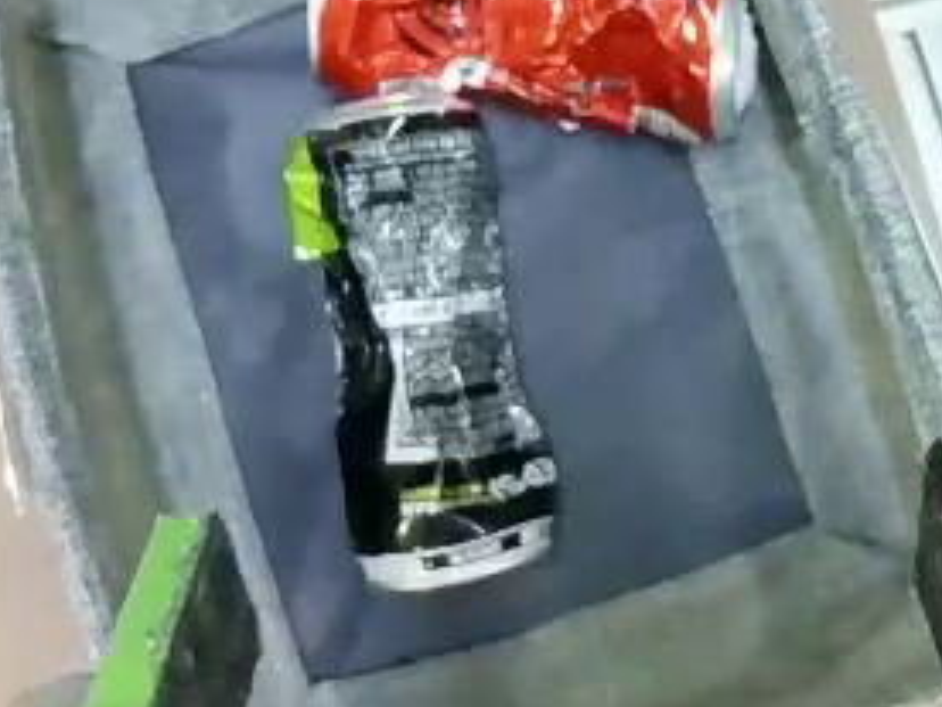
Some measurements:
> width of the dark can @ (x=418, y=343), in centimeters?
My estimate is 4.8 centimeters.
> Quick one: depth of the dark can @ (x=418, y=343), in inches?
Close to 13.1 inches.
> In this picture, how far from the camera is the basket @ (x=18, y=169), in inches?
Close to 12.6 inches.
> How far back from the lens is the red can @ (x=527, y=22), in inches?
Maybe 13.9 inches.
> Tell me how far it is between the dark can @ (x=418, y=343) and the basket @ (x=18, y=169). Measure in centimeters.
~12.0 centimeters
